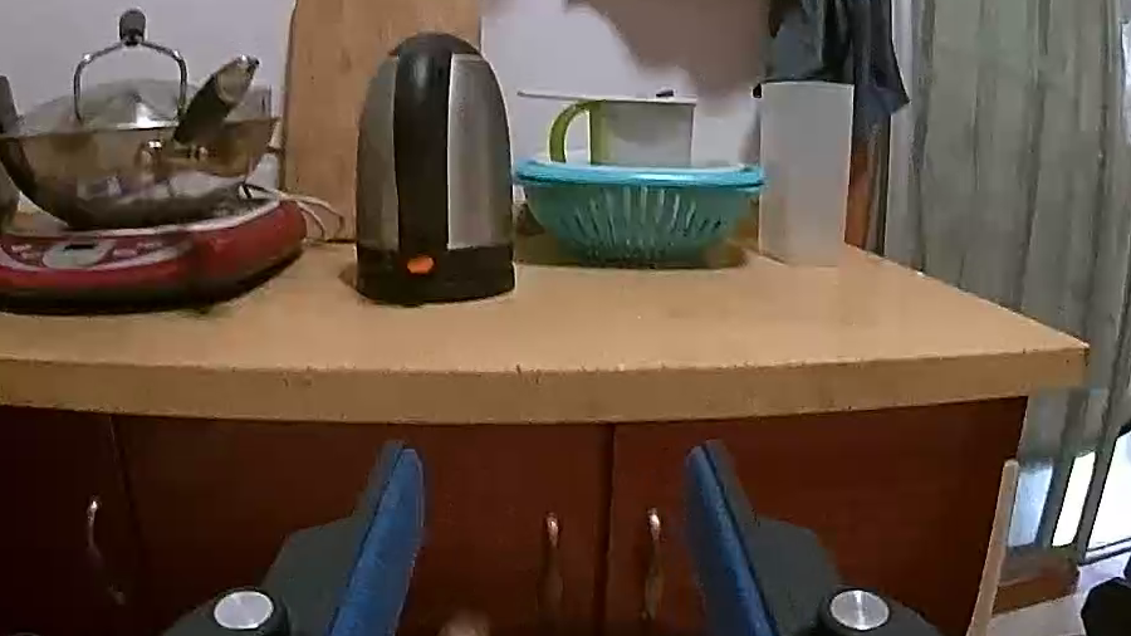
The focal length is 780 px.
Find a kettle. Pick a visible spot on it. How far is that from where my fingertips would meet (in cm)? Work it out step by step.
Where the fingertips would meet: pixel (551, 474), depth ≈ 13.1 cm
Kettle: pixel (432, 190), depth ≈ 64.4 cm
Ahead = object depth - fingertip depth = 64.4 - 13.1 = 51.3 cm
Right of the fingertips ≈ -10.1 cm
Down from the fingertips ≈ -10.4 cm
Distance = √(ahead² + right² + down²) = √(51.3² + (-10.1)² + (-10.4)²) = 53.3 cm
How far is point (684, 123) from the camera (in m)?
0.886
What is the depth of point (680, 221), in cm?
81.3
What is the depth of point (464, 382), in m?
0.503
